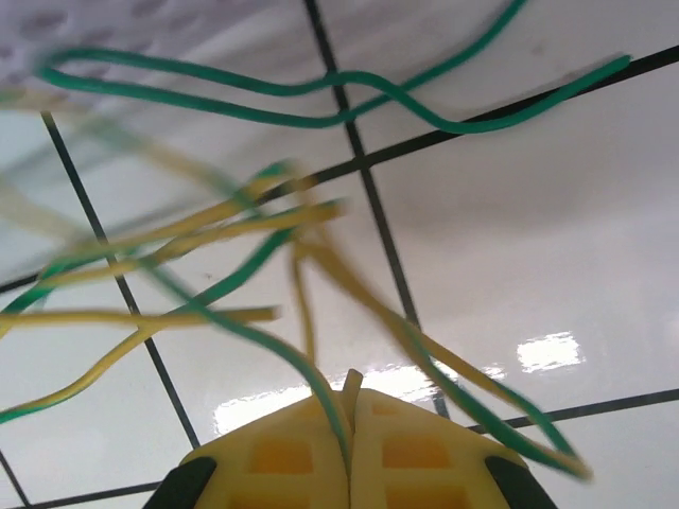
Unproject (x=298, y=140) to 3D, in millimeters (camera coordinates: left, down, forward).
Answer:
(13, -37, 132)

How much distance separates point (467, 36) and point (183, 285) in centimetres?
12.3

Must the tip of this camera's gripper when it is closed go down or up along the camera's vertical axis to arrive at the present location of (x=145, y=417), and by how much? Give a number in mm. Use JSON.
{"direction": "down", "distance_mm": 31}

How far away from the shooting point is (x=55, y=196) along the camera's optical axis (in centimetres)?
15.2

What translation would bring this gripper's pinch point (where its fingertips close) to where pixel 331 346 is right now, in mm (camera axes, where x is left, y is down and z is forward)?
(5, -4, 55)

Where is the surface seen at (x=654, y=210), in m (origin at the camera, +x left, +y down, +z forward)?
(-0.091, -0.014, 0.120)

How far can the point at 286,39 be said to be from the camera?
125 mm

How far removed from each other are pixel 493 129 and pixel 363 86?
0.133ft

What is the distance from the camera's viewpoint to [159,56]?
12.3cm

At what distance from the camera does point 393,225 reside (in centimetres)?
13.4

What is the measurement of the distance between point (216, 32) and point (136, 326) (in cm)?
10.8

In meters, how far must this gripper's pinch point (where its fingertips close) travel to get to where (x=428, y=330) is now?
0.056

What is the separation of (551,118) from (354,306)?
82 mm

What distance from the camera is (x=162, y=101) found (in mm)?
135

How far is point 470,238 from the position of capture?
13.0cm

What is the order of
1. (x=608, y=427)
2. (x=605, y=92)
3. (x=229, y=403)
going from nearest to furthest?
(x=605, y=92) → (x=608, y=427) → (x=229, y=403)

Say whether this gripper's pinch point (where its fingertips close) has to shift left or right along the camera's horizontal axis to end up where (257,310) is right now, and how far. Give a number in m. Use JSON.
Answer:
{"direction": "left", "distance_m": 0.031}

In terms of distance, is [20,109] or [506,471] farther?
[20,109]

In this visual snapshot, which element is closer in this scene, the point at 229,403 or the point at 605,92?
the point at 605,92

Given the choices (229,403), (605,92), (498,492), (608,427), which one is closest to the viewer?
(498,492)

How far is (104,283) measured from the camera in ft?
0.517

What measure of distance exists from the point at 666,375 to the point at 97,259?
199mm

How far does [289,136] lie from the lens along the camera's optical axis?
13.2 cm

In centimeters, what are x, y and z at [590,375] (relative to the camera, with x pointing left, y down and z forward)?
(-8.2, 3.8, 13.5)

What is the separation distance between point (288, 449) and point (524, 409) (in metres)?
0.103

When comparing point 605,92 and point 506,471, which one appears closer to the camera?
point 506,471

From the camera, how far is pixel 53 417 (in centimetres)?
17.9
